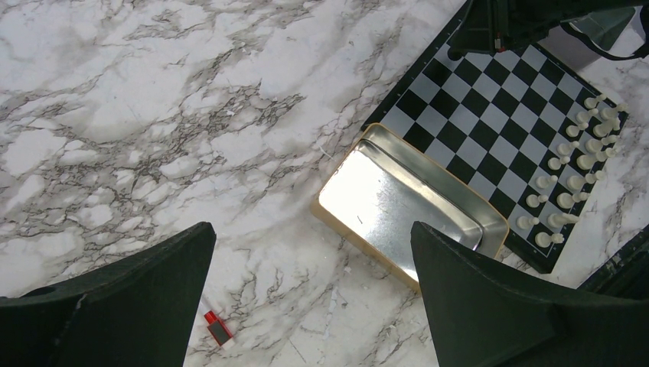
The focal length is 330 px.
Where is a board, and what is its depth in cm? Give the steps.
Pixel: (483, 108)
Edge pixels: (419, 59), (566, 180)
Size in pixels = sqrt((566 - 419)^2 + (180 - 59)^2) = 190 px
Physical size ≈ 24.6 cm
Depth = focal length * physical size / size in pixels = 330 * 24.6 / 190 = 42.7 cm
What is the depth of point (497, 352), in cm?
7.6
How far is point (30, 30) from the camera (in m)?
0.367
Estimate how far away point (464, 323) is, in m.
0.093
